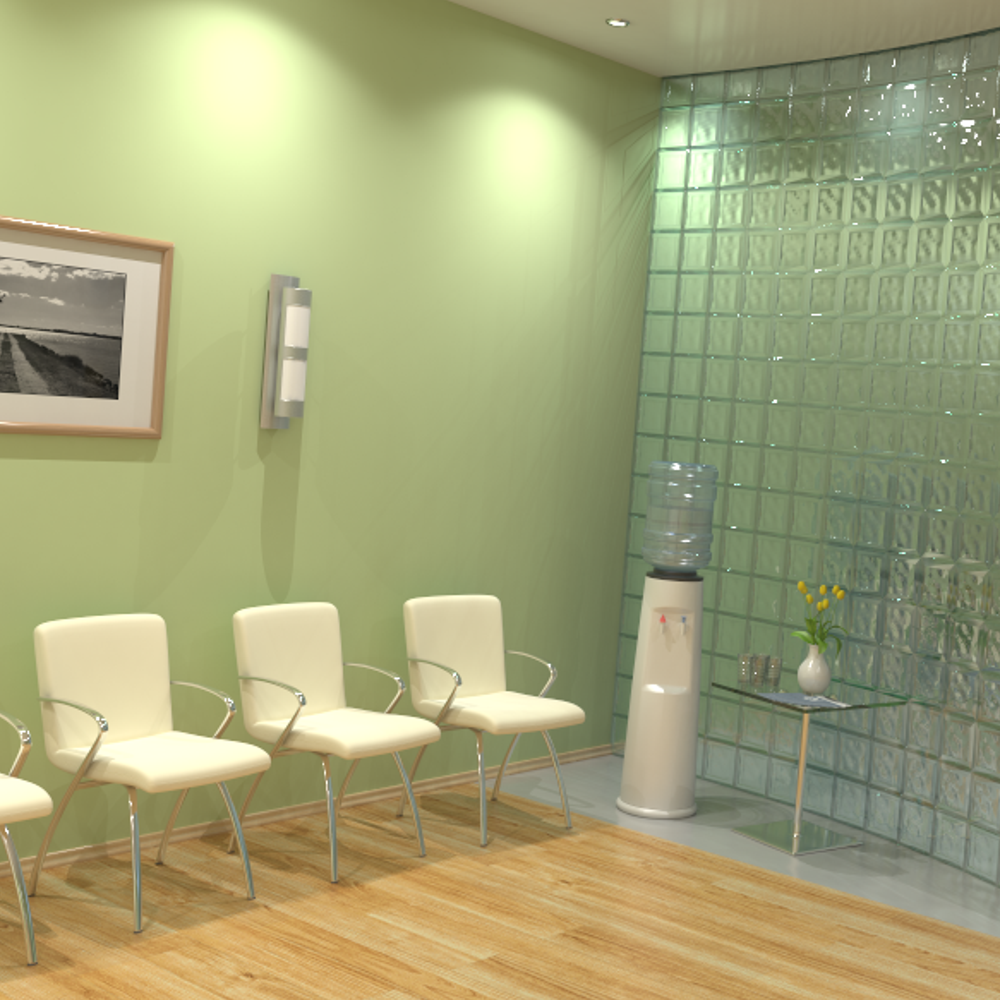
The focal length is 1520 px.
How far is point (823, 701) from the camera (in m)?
6.091
